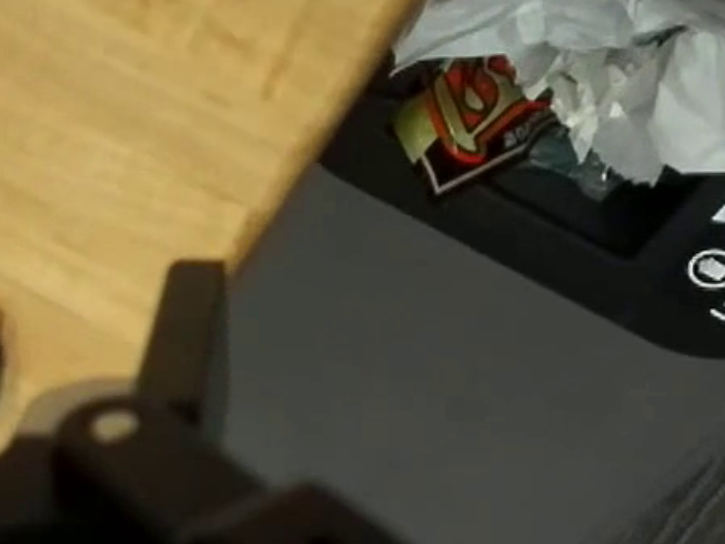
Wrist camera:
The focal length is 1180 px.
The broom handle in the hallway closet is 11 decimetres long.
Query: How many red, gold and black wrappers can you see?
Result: There is one.
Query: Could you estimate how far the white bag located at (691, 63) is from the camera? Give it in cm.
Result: ~57.9 cm
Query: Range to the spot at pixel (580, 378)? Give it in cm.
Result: ~114.3 cm
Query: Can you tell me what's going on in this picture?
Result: A dark gripper is beside a light wooden surface, with a grey and black container holding a colourful wrapper and crumpled white material next to it.
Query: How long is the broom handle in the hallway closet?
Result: The broom handle is 11 decimetres long.
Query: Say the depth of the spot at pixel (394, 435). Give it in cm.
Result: ~129.5 cm
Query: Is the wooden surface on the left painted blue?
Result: No, it's a light tan wood.
